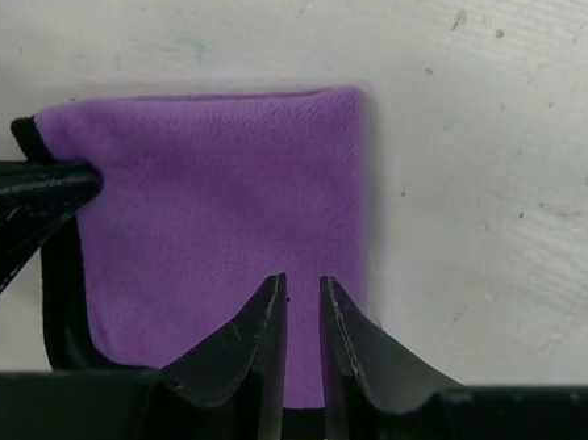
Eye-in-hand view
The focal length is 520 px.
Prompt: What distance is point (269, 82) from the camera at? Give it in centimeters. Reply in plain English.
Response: Point (269, 82) lies at roughly 21.1 centimeters from the camera.

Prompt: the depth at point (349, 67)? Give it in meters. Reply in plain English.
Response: In camera coordinates, point (349, 67) has a depth of 0.201 meters.

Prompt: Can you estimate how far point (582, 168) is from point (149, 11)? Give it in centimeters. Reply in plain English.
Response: Going straight from point (149, 11) to point (582, 168) covers 18.2 centimeters.

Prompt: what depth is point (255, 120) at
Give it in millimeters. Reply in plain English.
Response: The camera is separated from point (255, 120) by 201 millimeters.

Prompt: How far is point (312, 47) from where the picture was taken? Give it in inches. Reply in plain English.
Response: The estimated depth of point (312, 47) from the camera is 8.0 inches.

